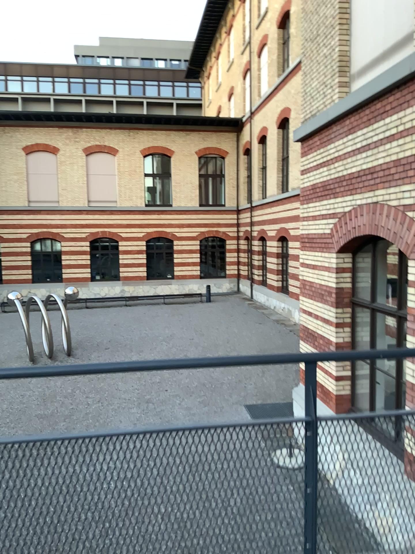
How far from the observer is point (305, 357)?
1465 millimetres

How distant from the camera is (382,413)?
1.53m

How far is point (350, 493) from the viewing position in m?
1.54

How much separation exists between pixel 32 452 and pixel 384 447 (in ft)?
3.73

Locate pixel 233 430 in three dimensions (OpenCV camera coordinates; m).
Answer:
(0.09, 0.51, 1.47)

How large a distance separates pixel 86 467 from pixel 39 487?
150 mm

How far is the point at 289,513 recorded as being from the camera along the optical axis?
152 cm

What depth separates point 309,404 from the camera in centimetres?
149

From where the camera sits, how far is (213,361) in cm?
133

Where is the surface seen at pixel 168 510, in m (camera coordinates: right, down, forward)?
(-0.12, 0.76, 1.45)

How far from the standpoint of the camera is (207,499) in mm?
1470

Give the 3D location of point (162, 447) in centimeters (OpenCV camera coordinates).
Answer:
(-14, 56, 144)

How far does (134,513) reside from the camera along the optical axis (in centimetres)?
144

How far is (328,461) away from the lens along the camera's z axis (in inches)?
59.9
